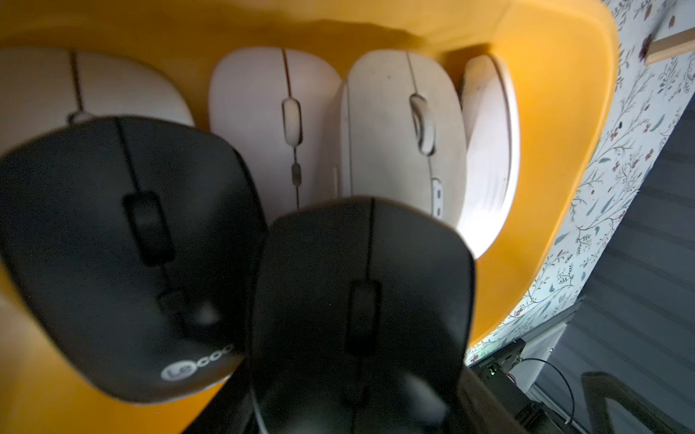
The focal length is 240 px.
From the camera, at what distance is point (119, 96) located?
7.0 centimetres

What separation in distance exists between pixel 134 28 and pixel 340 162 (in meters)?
0.071

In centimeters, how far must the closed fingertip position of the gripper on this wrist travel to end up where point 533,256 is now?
12.4

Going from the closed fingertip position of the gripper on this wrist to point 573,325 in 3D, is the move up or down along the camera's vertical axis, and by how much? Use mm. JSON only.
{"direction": "down", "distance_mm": 167}

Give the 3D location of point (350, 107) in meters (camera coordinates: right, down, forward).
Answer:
(0.001, -0.031, 0.074)

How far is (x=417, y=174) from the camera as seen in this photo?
77 mm

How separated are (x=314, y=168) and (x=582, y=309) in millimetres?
674

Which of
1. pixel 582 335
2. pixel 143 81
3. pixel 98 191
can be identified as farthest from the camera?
pixel 582 335

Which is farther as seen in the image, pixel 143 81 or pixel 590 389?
pixel 590 389

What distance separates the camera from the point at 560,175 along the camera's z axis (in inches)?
5.03

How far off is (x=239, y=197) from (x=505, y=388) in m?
0.449

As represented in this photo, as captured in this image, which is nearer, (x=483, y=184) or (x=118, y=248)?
(x=118, y=248)

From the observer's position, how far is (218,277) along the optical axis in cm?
7.0

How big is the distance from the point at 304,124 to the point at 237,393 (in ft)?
0.278

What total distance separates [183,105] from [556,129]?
0.539ft

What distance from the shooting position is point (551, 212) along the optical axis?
135 mm

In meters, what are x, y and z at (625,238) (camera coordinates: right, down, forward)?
(0.497, 0.036, 0.432)

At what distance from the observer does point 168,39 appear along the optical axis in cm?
7.7

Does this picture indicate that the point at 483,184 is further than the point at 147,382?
Yes

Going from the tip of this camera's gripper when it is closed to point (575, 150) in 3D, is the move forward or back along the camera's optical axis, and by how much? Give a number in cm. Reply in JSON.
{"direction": "forward", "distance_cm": 2.5}

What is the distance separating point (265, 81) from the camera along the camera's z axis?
84 mm

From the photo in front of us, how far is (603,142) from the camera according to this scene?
0.862ft

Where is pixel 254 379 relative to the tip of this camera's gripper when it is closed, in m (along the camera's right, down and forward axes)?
(-0.023, -0.012, -0.034)

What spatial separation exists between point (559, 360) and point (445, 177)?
731mm

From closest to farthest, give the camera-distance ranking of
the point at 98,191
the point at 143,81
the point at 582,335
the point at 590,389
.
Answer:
1. the point at 98,191
2. the point at 143,81
3. the point at 590,389
4. the point at 582,335

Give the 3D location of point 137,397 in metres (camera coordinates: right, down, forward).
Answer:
(-0.059, 0.048, 0.068)

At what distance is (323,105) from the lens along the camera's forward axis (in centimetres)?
9.4
